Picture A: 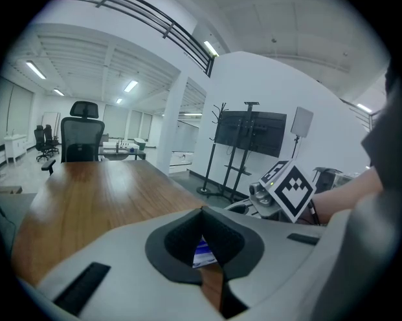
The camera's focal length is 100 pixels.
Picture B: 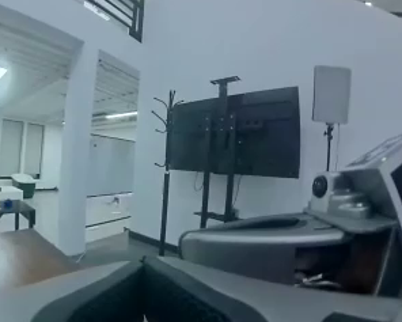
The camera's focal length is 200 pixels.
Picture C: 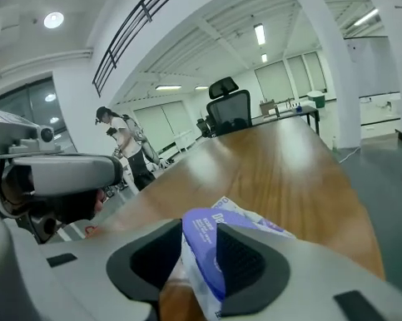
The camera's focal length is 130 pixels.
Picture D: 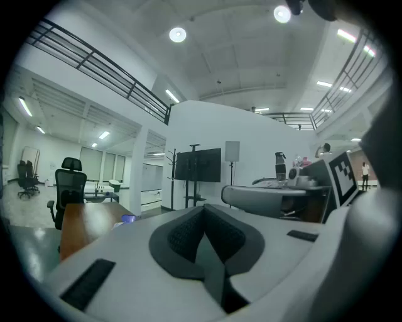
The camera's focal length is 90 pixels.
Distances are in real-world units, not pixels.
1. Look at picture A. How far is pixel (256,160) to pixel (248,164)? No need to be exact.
17 cm.
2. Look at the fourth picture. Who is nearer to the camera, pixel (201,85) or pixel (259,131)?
Pixel (259,131).
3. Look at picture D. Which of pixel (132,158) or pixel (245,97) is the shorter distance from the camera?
Pixel (132,158).
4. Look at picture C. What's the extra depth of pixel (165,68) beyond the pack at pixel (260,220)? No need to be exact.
272 cm.
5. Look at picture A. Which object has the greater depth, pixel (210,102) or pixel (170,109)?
Pixel (210,102).
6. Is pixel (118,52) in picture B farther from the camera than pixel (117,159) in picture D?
Nope.
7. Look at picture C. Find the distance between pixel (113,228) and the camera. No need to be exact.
28 cm.
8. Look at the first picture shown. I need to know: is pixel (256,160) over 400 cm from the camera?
Nope.
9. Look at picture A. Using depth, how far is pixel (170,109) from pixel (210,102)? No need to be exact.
110 cm.
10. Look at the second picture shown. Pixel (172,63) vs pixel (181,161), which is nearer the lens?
Pixel (181,161).
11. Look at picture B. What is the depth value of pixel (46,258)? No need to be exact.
46 cm.
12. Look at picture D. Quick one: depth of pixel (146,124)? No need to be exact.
228 cm.
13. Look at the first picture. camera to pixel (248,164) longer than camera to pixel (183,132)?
Nope.
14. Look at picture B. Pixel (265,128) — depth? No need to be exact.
164 cm.
